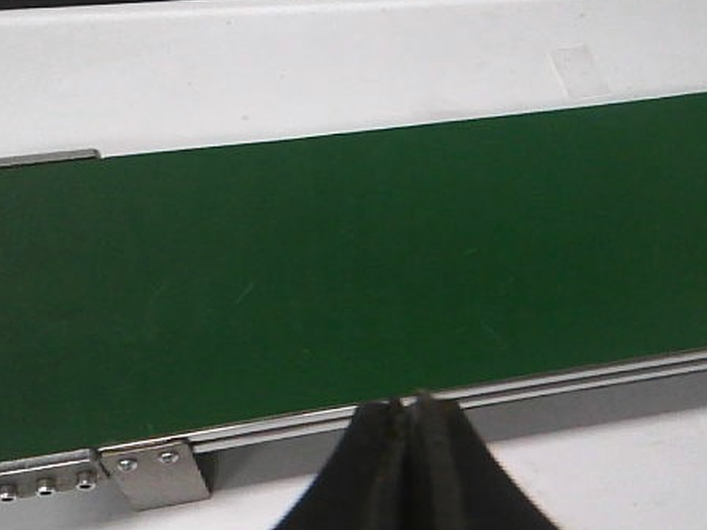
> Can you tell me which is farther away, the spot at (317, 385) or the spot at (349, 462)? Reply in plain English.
Between the spot at (317, 385) and the spot at (349, 462), the greater distance from the camera belongs to the spot at (317, 385).
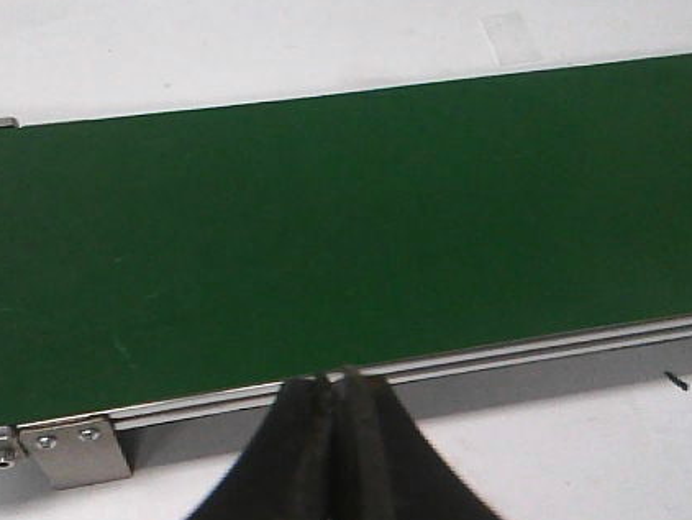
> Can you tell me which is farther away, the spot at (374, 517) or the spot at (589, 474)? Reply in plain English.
Between the spot at (374, 517) and the spot at (589, 474), the greater distance from the camera belongs to the spot at (589, 474).
